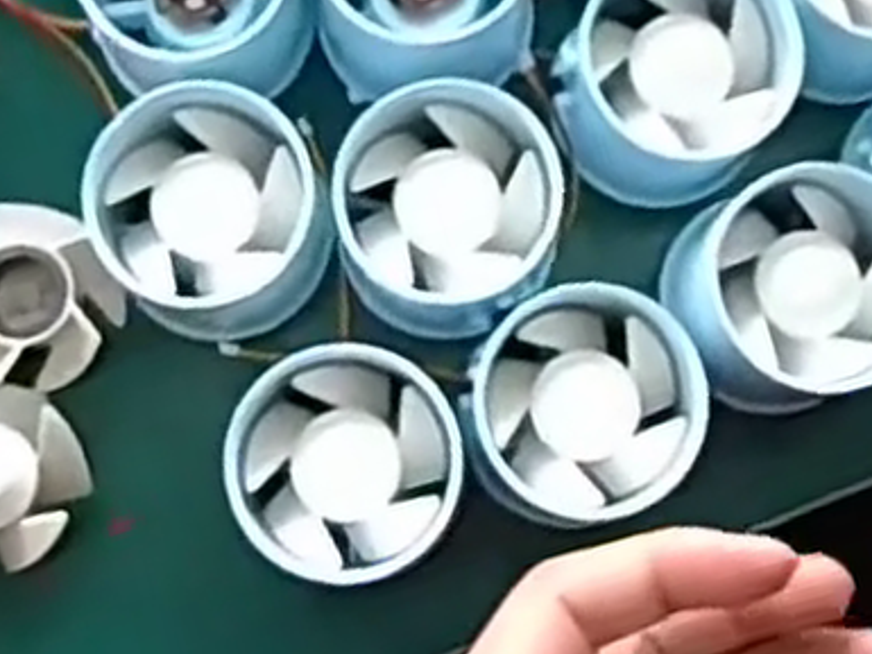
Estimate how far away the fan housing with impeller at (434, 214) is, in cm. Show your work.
Endpoints: (447, 80), (447, 346)
True size ≈ 6.4 cm
Size in the image = 346 − 80 = 266 px
Focal length ≈ 1640 px
Depth = focal length × true size / size in the image = 1640 × 6.4 / 266 = 39.5 cm
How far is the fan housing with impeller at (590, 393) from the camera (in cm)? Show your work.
Endpoints: (588, 283), (588, 530)
True size ≈ 5.8 cm
Size in the image = 530 − 283 = 247 px
Depth = focal length × true size / size in the image = 1640 × 5.8 / 247 = 38.5 cm
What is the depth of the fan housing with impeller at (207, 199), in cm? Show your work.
Endpoints: (207, 82), (207, 344)
True size ≈ 6.2 cm
Size in the image = 344 − 82 = 262 px
Depth = focal length × true size / size in the image = 1640 × 6.2 / 262 = 38.8 cm
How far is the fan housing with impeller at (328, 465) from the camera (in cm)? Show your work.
Endpoints: (348, 342), (348, 588)
True size ≈ 5.7 cm
Size in the image = 588 − 342 = 246 px
Depth = focal length × true size / size in the image = 1640 × 5.7 / 246 = 38.0 cm
